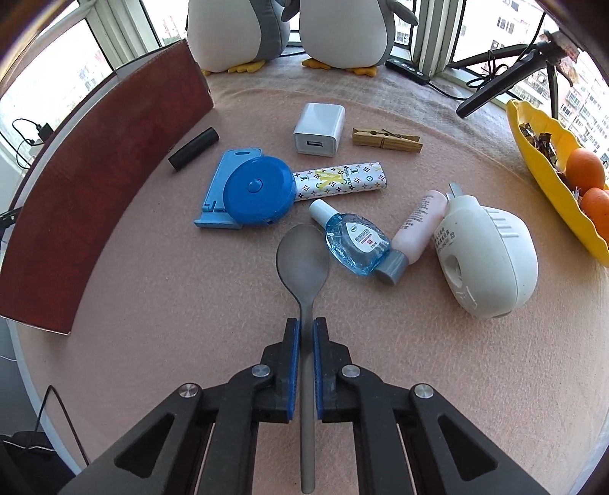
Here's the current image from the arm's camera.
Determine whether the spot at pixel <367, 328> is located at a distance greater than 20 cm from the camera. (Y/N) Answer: N
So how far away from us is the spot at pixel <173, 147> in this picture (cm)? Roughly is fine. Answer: Its depth is about 20 cm.
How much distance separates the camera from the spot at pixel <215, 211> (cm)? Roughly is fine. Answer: That's 16 cm.
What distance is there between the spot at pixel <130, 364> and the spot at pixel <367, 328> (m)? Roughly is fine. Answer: That's roughly 0.18 m.
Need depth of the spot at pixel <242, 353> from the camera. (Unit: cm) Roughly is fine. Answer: It's about 13 cm away.
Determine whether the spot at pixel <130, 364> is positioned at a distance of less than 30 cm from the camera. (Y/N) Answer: Y
